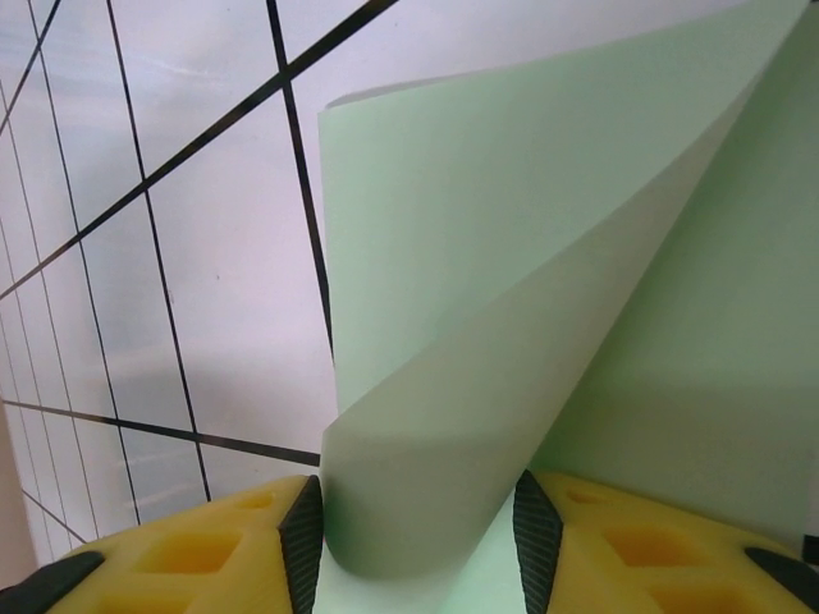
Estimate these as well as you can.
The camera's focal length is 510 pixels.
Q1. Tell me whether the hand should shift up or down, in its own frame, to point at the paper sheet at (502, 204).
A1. up

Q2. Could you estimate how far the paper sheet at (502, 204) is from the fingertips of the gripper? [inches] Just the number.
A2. 2.2

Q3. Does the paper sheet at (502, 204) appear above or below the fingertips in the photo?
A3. above

